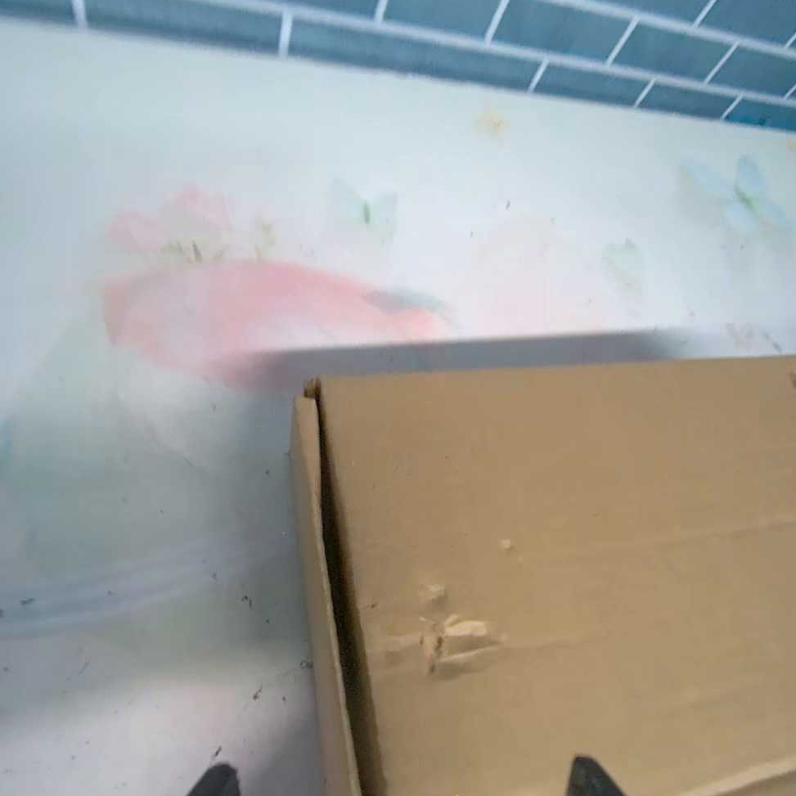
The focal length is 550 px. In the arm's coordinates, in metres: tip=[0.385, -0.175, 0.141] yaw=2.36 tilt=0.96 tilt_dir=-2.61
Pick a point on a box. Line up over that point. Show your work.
Box: at (618, 558)
Spot straight below the gripper: (271, 768)
Gap right in the image ≈ 0.111 m
Gap up in the image ≈ 0.065 m
Image right, in the arm's axes = (cos(yaw), sin(yaw)) = (cos(2.36), sin(2.36)) = (-0.710, 0.704)
Image up, in the arm's axes = (-sin(yaw), cos(yaw)) = (-0.704, -0.710)
Move = gap right * image right + gap up * image up = 0.111 * (-0.710, 0.704) + 0.065 * (-0.704, -0.710) = (-0.125, 0.032) m
Goal = tip + move = (0.385, -0.175) + (-0.125, 0.032) = (0.260, -0.143) m
Length of the move = sqrt((-0.125)^2 + 0.032^2) = 0.129 m
Lined up before moving (within 0.02 m)? 0.129 >= 0.02, so no
